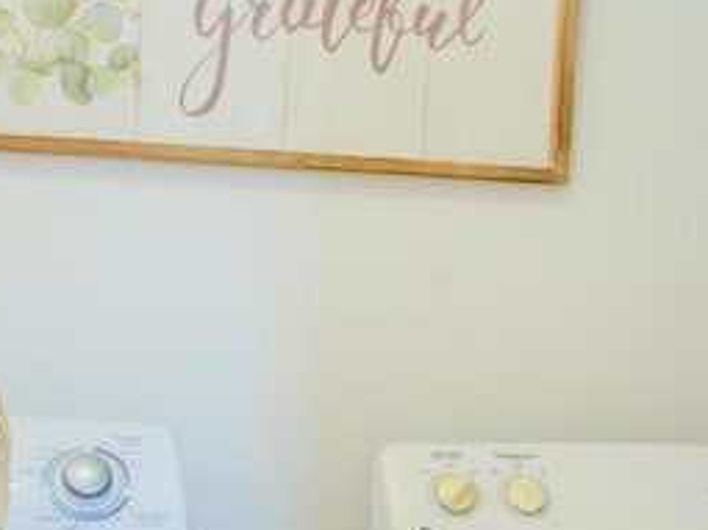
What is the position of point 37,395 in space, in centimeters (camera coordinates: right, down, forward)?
(-38, 15, 154)

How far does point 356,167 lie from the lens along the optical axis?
1655mm

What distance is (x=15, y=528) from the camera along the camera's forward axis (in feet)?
4.22

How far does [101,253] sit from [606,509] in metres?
0.66

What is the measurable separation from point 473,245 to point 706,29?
0.43 meters

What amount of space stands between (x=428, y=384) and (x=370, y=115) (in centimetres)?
34

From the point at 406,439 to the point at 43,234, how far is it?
20.5 inches

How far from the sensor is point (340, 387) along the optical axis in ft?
5.42

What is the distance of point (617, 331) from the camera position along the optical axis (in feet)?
5.79

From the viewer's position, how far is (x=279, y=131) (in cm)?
164

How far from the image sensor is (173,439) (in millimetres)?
1477

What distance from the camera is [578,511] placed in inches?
58.4

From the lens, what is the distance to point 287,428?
1.63 m

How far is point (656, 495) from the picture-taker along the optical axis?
5.01 ft

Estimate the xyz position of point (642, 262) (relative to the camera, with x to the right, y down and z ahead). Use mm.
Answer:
(370, -1, 1779)

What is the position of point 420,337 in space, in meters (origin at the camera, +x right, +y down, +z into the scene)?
(0.08, 0.09, 1.69)

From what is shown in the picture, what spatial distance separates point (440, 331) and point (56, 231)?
498 millimetres

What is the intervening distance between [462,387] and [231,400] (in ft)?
0.99
